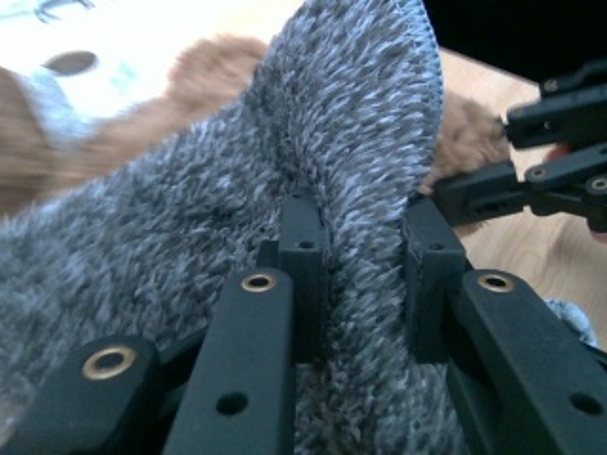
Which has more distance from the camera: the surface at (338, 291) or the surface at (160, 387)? surface at (338, 291)
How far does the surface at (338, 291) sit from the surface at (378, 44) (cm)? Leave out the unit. 6.0
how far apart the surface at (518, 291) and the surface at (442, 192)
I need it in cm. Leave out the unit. 10.4
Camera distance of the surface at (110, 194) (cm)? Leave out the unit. 12.7
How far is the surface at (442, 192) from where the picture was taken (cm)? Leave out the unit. 17.0
